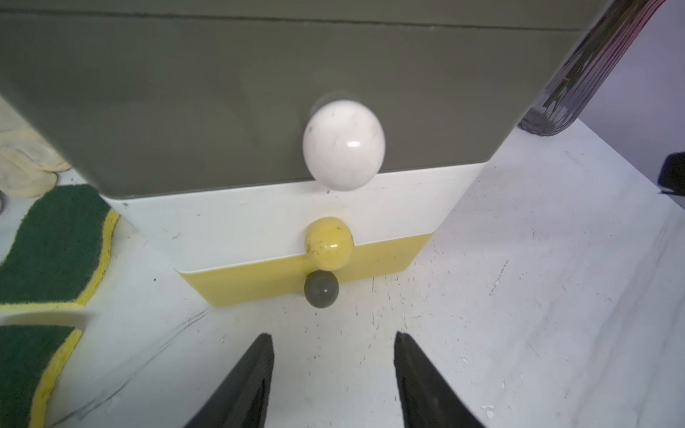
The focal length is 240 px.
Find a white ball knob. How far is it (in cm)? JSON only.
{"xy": [343, 140], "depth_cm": 7.5}
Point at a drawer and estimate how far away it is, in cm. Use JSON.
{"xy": [172, 104], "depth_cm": 7.4}
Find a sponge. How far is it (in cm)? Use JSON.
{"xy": [53, 268], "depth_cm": 19.9}
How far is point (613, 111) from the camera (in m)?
0.46
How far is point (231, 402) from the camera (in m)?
0.06
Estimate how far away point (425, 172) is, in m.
0.13
